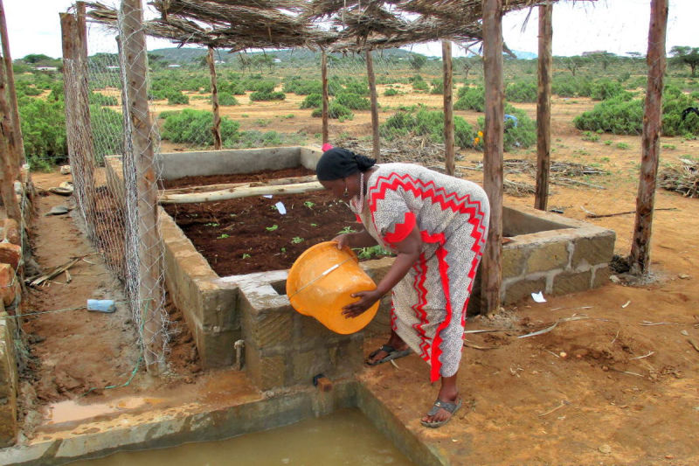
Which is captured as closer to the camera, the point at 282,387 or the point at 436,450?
the point at 436,450

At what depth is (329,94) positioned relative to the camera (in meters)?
22.4

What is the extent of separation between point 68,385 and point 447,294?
2.32m

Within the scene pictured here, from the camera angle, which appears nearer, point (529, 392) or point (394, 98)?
point (529, 392)

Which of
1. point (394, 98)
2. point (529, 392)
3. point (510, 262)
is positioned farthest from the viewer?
point (394, 98)

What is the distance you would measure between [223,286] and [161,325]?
18.2 inches

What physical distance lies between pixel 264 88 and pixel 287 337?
26692mm

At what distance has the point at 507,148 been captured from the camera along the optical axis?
13.7 metres

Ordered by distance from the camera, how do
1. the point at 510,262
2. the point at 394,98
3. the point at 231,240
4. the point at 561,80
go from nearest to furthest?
the point at 510,262 < the point at 231,240 < the point at 394,98 < the point at 561,80

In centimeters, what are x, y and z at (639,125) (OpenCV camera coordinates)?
(778, -289, 1510)

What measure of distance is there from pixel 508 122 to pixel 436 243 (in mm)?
12260

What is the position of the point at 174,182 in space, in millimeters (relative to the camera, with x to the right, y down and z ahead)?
(-2569, -743, 8242)

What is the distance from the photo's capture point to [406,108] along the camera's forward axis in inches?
776

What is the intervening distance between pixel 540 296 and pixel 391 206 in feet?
7.66

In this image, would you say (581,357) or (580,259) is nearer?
(581,357)

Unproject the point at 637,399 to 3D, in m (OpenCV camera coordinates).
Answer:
(1.61, 0.93, 3.14)

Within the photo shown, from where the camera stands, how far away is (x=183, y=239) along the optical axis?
4.53m

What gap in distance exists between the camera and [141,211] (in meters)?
3.26

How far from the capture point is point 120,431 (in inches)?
116

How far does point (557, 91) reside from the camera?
91.2 ft

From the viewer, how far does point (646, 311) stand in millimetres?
4250

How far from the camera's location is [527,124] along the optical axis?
15.2 meters

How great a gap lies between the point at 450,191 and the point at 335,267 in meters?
0.71
